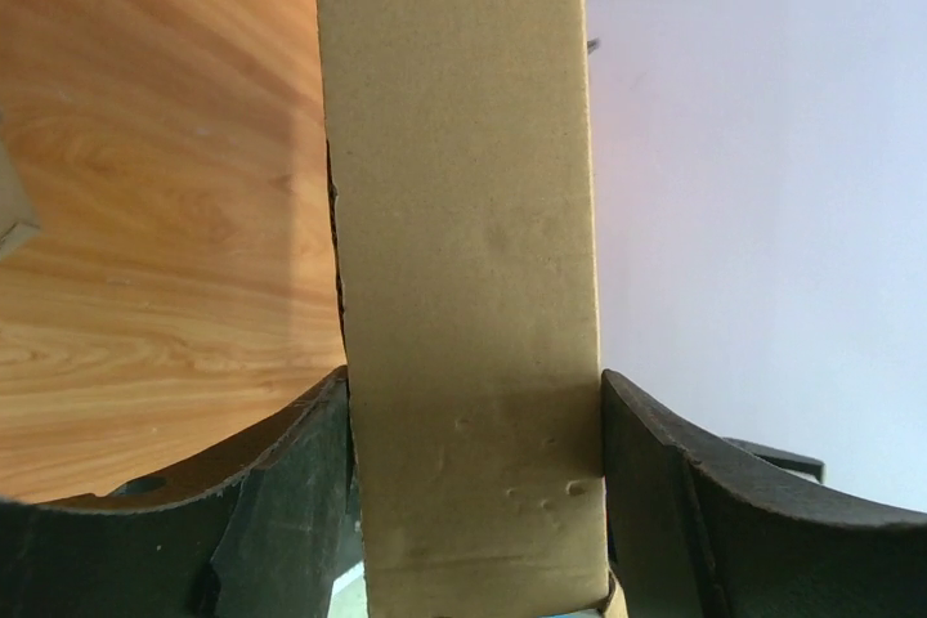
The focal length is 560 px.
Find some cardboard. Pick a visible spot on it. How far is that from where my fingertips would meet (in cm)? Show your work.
Where the fingertips would meet: at (479, 379), depth ≈ 14.9 cm
Cardboard: at (457, 97), depth ≈ 12.0 cm
Ahead = object depth - fingertip depth = 12.0 - 14.9 = -2.9 cm
Right of the fingertips ≈ -0.5 cm
Down from the fingertips ≈ -6.4 cm
Distance = √(ahead² + right² + down²) = √((-2.9)² + (-0.5)² + (-6.4)²) = 7.0 cm
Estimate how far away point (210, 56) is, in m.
0.325
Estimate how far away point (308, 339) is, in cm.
43.3
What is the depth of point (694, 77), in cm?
86.7
